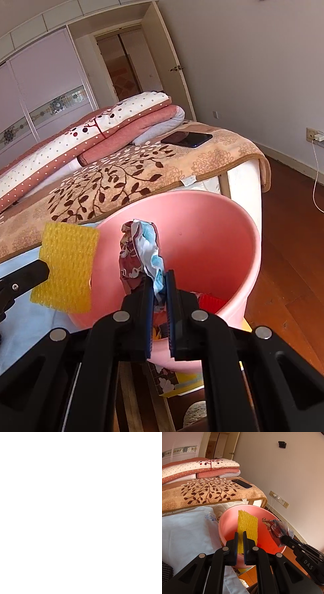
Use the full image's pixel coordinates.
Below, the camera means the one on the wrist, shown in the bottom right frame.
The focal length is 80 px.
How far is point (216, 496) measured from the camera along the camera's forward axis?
0.373 m

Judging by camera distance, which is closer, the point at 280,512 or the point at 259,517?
the point at 259,517

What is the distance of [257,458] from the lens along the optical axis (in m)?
1.355

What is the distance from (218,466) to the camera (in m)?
0.472

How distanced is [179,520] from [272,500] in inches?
54.51

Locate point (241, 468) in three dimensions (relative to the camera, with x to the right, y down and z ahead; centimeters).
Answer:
(-2.7, -123.2, 186.3)

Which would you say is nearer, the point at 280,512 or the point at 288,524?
the point at 288,524

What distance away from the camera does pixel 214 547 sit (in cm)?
16.8

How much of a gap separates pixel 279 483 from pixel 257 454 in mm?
858

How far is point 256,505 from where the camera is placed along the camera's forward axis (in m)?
0.586

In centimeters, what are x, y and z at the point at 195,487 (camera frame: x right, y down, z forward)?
(-26.6, -14.2, 35.0)

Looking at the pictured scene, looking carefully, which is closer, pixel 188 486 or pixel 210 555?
pixel 210 555

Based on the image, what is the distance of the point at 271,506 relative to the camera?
1.358 m

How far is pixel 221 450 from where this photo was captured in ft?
7.987

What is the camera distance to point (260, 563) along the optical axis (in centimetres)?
5.4

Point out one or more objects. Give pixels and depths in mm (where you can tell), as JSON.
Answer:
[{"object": "leaf-patterned blanket", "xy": [202, 491], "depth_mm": 346}, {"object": "pink bin", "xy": [227, 514], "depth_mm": 250}, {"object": "phone", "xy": [242, 483], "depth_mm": 523}, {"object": "light blue cloth", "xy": [177, 529], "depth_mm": 170}, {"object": "yellow foam net", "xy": [248, 524]}]

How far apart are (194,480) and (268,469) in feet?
4.258

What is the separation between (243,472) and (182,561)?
2094mm
